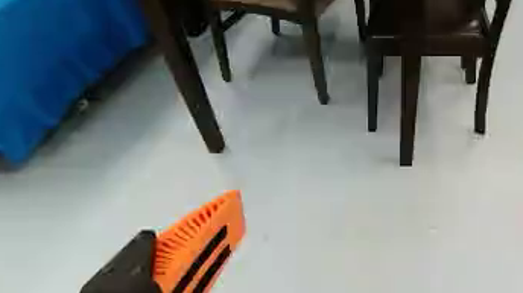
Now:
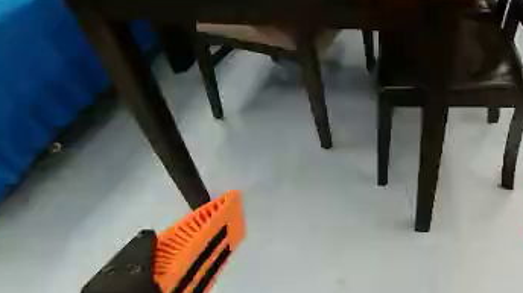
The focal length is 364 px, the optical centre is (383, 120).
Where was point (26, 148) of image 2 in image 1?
[63, 98]
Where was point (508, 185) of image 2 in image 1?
[481, 130]
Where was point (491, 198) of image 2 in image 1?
[467, 141]
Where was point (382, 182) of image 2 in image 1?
[372, 129]
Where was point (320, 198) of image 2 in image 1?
[319, 141]
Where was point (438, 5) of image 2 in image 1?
out of view
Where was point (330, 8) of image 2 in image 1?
out of view
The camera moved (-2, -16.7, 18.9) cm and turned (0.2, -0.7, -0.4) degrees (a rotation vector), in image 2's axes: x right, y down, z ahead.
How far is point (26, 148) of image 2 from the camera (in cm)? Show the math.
Match in image 1: (63, 98)
Lens distortion: too large to triangulate
Depth ≈ 113.5 cm
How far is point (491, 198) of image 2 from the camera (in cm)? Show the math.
Match in image 1: (467, 141)
Lens distortion: small
Corrected for the turn = (467, 141) rotated by (-0.2, 0.7, 0.4) degrees = (472, 143)
Shift in y = 143 − 198 = -55 px
Pixels from centre = 143 − 120 = 23 px
Depth = (focal length × move down − pixels from centre × move ahead) / shift = (364 × (-16.7) − 23 × 18.9) / (-55) = (-6078.8 − 434.7) / (-55) = -6513.5 / (-55) = 118.4 cm
